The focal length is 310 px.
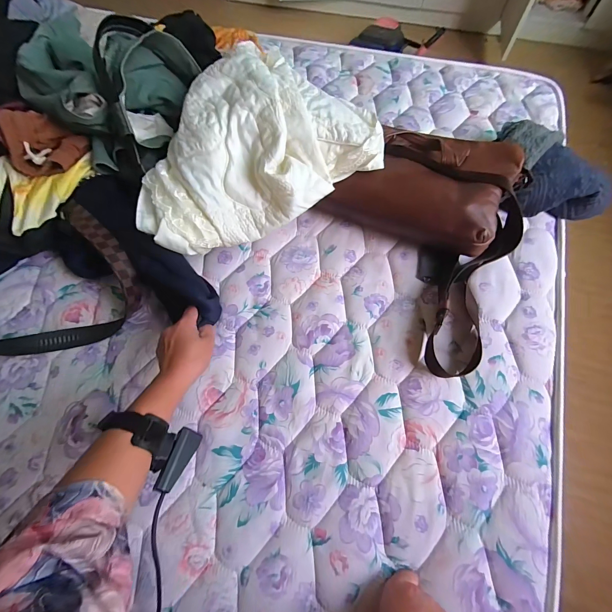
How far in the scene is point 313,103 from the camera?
49.9 centimetres

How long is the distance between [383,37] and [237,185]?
1.431 metres

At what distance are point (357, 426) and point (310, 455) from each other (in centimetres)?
8.0

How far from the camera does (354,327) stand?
0.517m

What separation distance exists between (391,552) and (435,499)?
88 millimetres

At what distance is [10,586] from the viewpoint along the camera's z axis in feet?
0.631

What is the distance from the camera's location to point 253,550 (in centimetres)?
40.0

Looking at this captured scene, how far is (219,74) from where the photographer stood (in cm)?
49.0

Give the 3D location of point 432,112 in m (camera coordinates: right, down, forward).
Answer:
(0.297, -0.456, 0.720)

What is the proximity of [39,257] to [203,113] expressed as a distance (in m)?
0.425

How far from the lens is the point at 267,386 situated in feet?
1.571

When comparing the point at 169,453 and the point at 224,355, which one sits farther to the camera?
the point at 224,355

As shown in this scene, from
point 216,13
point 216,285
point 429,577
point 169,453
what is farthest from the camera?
point 216,13

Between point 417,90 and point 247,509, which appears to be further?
point 417,90

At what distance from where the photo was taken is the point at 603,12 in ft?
4.403

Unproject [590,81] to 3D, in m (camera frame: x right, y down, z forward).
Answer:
(1.284, -1.016, 1.383)

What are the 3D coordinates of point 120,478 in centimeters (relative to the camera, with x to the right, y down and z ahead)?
(-18.3, 16.9, 30.1)

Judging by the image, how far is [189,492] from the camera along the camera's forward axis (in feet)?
1.399

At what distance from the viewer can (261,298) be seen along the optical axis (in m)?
0.541

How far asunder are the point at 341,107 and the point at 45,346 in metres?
0.633

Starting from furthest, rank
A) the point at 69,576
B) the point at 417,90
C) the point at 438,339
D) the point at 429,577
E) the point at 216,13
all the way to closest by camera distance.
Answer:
the point at 216,13
the point at 417,90
the point at 438,339
the point at 429,577
the point at 69,576

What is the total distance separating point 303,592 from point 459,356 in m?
0.389

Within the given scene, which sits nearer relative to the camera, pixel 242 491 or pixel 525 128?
pixel 242 491
